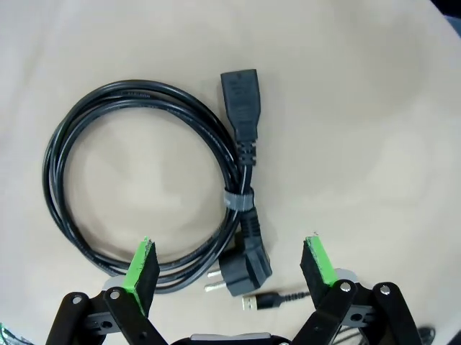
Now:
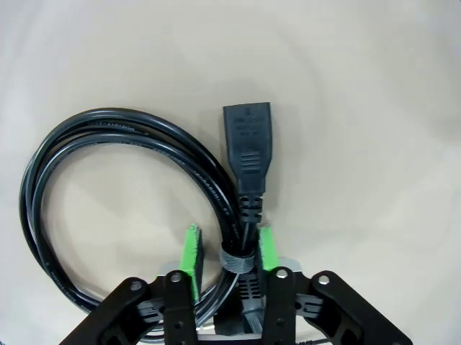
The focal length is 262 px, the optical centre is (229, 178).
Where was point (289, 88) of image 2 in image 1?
[269, 59]
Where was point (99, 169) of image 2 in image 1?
[117, 134]
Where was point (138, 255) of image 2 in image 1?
[152, 209]
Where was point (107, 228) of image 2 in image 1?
[124, 187]
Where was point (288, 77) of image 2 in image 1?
[268, 50]
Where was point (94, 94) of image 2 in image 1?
[112, 72]
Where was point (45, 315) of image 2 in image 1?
[60, 289]
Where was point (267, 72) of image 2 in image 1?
[252, 48]
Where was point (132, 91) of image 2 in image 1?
[144, 68]
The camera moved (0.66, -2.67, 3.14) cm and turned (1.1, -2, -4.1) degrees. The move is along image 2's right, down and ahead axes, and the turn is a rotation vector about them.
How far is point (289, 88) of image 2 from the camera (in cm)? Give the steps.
Same point in image 1: (269, 59)
Lens distortion: too large to triangulate
Depth by eye ≈ 12.8 cm
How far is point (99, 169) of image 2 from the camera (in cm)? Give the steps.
Same point in image 1: (117, 134)
Lens distortion: too large to triangulate
Depth by eye ≈ 13.9 cm
